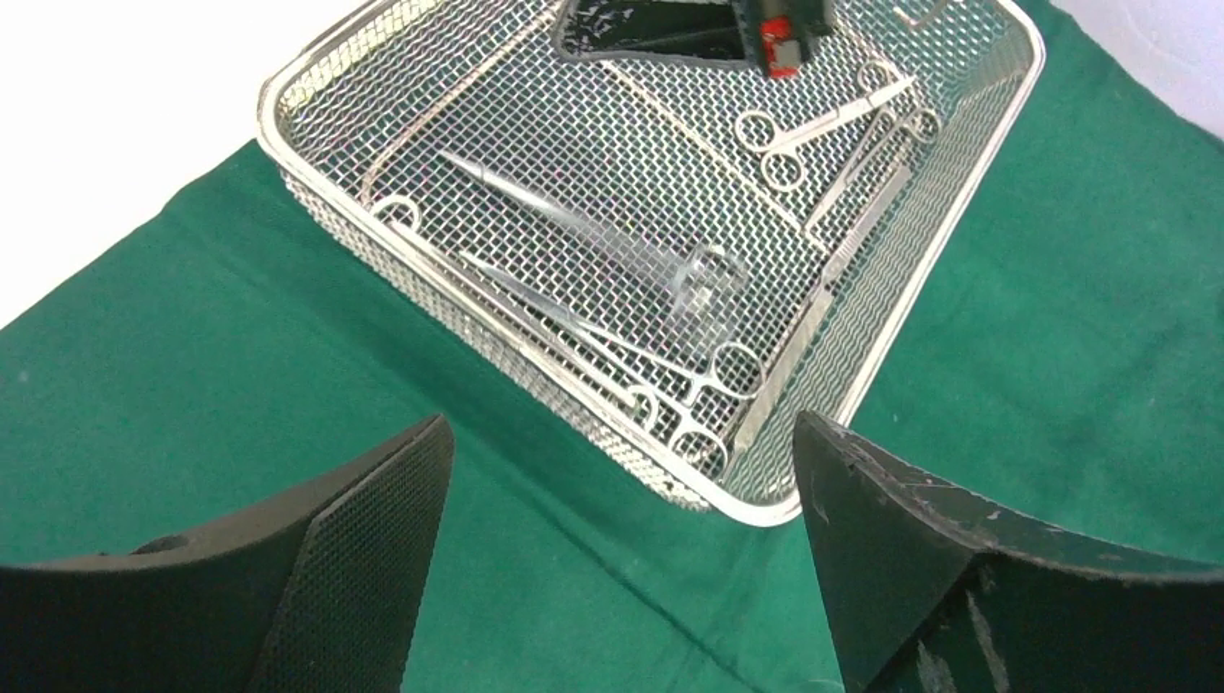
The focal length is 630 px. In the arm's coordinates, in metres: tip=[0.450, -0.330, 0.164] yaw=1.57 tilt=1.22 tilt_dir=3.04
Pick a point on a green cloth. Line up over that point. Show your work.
Green cloth: at (223, 361)
Going straight down, the gripper lands at: (541, 489)
Gap right in the image ≈ -0.133 m
Gap up in the image ≈ 0.045 m
Image right, in the arm's axes = (cos(yaw), sin(yaw)) = (cos(1.57), sin(1.57)) = (0.001, 1.000)
Image up, in the arm's axes = (-sin(yaw), cos(yaw)) = (-1.000, 0.001)
Move = gap right · image right + gap up · image up = -0.133 · (0.001, 1.000) + 0.045 · (-1.000, 0.001) = (-0.045, -0.133) m
Goal = tip + move = (0.450, -0.330) + (-0.045, -0.133) = (0.405, -0.463) m
Length of the move = √((-0.045)² + (-0.133)²) = 0.140 m
Lined up before moving (within 0.02 m)? 0.140 ≥ 0.02, so no
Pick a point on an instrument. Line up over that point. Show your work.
Instrument: at (780, 150)
Going straight down, the gripper lands at: (541, 489)
Gap right in the image ≈ 0.125 m
Gap up in the image ≈ 0.190 m
Image right, in the arm's axes = (cos(yaw), sin(yaw)) = (cos(1.57), sin(1.57)) = (0.001, 1.000)
Image up, in the arm's axes = (-sin(yaw), cos(yaw)) = (-1.000, 0.001)
Move = gap right · image right + gap up · image up = 0.125 · (0.001, 1.000) + 0.190 · (-1.000, 0.001) = (-0.190, 0.125) m
Goal = tip + move = (0.450, -0.330) + (-0.190, 0.125) = (0.260, -0.205) m
Length of the move = √((-0.190)² + 0.125²) = 0.227 m
Lined up before moving (within 0.02 m)? 0.227 ≥ 0.02, so no
